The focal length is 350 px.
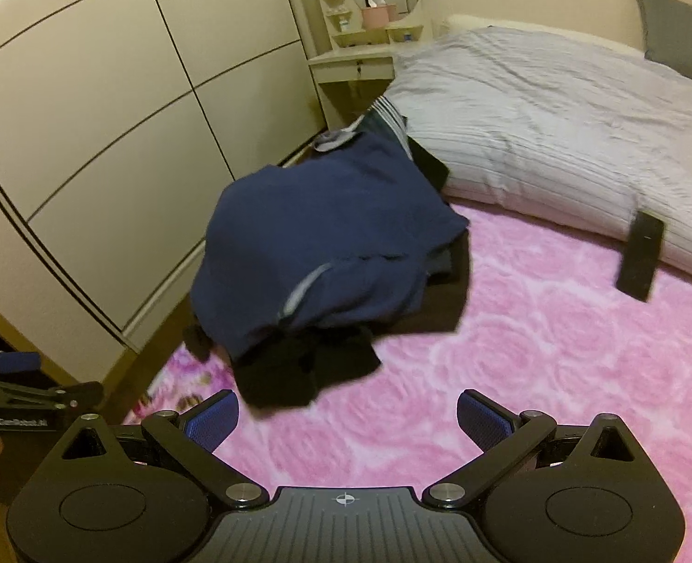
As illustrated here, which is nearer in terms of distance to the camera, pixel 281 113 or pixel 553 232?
pixel 553 232

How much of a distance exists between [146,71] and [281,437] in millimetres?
1343

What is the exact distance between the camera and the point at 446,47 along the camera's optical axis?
0.992 meters

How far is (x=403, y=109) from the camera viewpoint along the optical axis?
29.67 inches

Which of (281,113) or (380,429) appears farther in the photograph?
(281,113)

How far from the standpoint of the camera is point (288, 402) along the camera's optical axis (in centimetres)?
44.7

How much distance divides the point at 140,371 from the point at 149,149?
0.881 metres

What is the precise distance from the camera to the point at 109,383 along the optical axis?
1.147 metres

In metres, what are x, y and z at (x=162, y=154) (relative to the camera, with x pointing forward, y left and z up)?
(1.179, 0.729, 0.519)

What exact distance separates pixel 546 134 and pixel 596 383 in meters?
0.475

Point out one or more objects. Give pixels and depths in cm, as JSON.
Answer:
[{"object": "grey striped duvet", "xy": [554, 126], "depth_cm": 58.3}, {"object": "navy garment", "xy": [337, 247], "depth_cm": 49.4}, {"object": "small dresser", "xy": [355, 66], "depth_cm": 137.0}]

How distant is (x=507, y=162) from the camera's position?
56.9 centimetres

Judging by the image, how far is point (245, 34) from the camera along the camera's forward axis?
4.196 feet

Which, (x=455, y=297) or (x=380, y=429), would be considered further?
(x=455, y=297)

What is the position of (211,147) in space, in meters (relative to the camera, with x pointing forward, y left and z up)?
(1.367, 0.587, 0.600)

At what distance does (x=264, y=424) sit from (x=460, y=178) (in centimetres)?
55.2

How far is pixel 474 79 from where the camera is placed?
842 millimetres

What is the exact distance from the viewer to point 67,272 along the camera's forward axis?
953 millimetres
